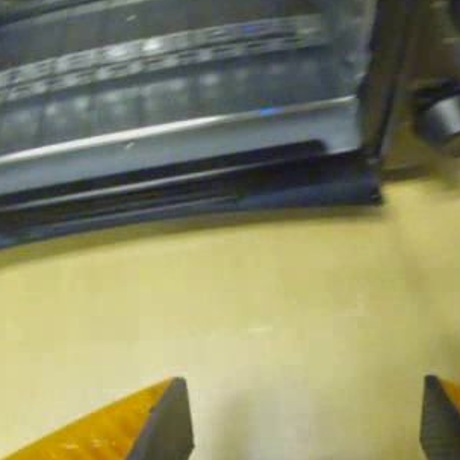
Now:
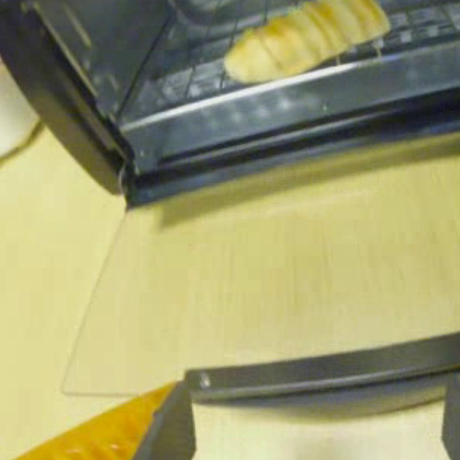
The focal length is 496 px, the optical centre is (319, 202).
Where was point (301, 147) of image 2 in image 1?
[101, 208]
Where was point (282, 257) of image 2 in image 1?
[79, 344]
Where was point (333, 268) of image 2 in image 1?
[135, 363]
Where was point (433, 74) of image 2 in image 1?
[261, 122]
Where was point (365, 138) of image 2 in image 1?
[176, 200]
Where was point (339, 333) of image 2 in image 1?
hidden
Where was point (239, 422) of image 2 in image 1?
out of view
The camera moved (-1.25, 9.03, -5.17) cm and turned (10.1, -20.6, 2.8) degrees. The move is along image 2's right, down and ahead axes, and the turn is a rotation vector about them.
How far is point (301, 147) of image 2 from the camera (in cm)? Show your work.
In image 1: (101, 208)
Lens distortion: too large to triangulate
Estimated depth: about 30.4 cm
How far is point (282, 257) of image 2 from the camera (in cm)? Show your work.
In image 1: (79, 344)
Lens distortion: too large to triangulate
Estimated depth: about 28.4 cm
